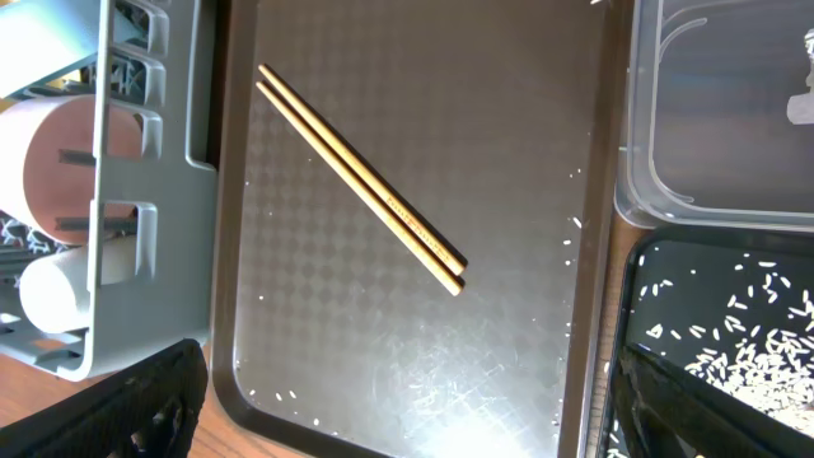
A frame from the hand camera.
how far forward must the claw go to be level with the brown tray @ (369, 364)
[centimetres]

16.8 centimetres

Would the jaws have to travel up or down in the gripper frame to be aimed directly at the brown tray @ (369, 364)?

down

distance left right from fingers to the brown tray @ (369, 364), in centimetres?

2.6 centimetres to the left

